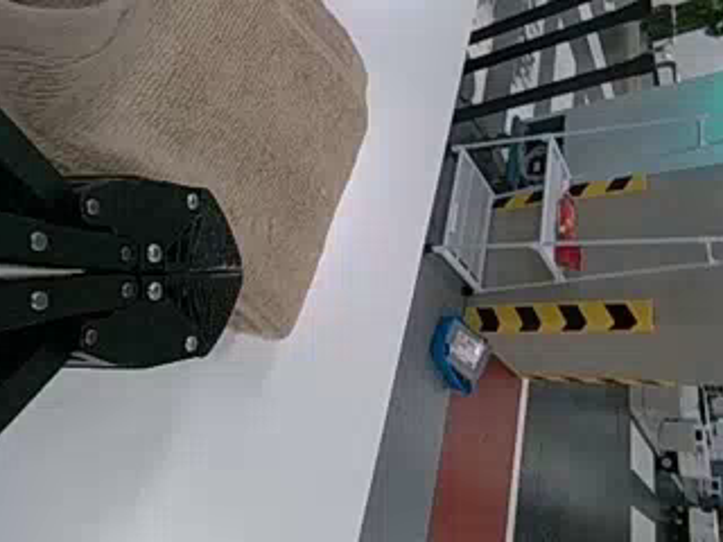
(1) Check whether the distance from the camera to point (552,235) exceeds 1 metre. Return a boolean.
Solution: true
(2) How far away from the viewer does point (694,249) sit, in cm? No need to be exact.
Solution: 177 centimetres
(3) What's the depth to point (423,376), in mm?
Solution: 1995 millimetres
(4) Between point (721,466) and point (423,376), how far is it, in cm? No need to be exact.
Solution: 1179 centimetres
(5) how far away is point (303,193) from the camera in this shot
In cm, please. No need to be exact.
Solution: 27 centimetres
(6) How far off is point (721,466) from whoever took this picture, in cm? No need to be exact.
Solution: 1006 centimetres
